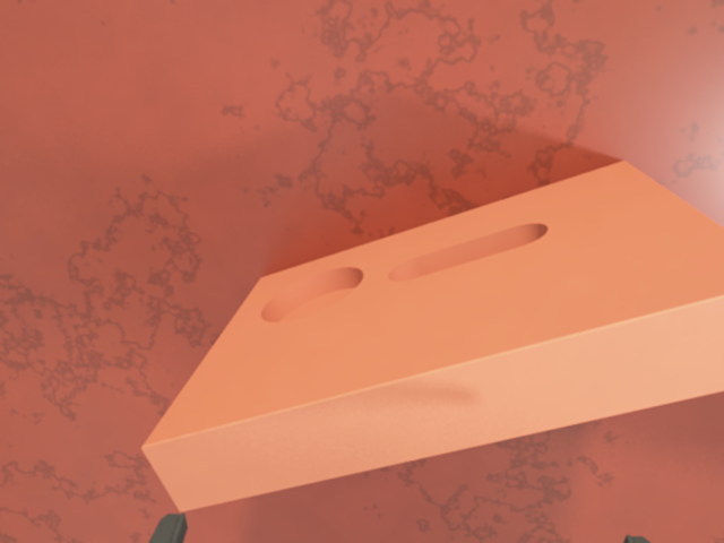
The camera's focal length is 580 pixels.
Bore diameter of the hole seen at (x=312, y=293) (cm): 5.0
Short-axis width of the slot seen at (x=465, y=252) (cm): 2.4
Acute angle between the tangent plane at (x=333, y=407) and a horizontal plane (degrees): 0
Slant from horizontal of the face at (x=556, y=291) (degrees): 90
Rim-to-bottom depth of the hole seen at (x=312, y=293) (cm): 1.1
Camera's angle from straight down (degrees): 23
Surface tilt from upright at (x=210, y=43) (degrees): 90
